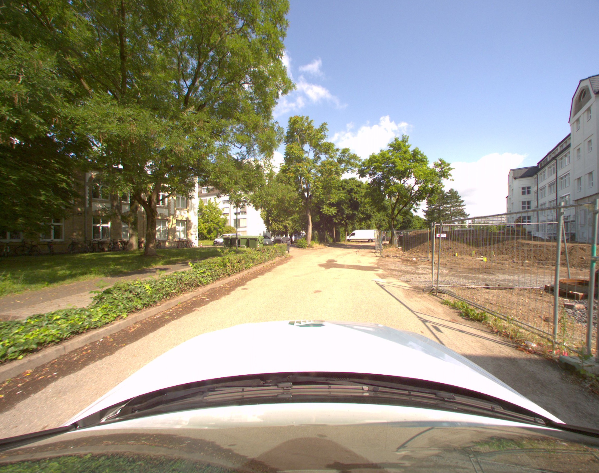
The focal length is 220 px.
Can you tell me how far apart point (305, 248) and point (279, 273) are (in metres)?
15.3

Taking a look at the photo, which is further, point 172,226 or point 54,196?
point 172,226

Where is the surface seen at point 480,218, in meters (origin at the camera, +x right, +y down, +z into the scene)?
(3.61, -0.34, 4.58)

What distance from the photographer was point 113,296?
5.32m

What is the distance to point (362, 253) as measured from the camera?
20.9 meters

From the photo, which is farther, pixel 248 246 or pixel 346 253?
pixel 248 246

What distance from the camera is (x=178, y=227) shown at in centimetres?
2648

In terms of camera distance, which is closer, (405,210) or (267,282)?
(267,282)

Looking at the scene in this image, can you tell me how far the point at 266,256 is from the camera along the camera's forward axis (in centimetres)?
1196

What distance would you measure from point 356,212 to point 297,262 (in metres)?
23.6

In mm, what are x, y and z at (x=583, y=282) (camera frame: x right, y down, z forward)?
(6710, 1112, 5376)

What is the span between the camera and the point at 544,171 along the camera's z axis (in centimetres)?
5271

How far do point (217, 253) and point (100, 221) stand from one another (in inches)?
559

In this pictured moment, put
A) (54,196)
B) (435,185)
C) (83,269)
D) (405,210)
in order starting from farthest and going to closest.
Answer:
(405,210) → (435,185) → (54,196) → (83,269)

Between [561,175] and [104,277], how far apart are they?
223 ft

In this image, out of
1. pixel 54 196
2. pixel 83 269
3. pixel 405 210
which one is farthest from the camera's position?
pixel 405 210

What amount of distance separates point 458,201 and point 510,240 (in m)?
66.1

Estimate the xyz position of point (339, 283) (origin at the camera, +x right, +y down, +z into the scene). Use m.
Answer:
(1.23, 1.66, 7.75)

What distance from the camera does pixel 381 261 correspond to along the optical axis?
14.9 m

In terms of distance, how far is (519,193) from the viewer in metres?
61.7

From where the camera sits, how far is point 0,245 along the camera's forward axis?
37.7 ft

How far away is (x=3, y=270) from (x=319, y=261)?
1423 cm

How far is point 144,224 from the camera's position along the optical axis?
23.3 m
